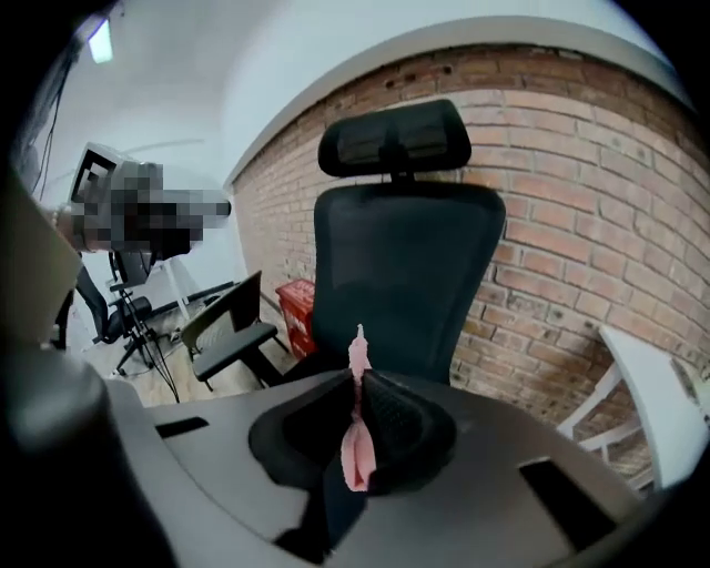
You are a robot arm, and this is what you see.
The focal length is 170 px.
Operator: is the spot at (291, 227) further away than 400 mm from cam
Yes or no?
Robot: Yes
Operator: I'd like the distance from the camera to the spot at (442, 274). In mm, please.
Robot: Roughly 381 mm
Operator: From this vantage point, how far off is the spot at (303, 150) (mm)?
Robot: Roughly 727 mm
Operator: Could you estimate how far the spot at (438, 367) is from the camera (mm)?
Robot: Roughly 382 mm
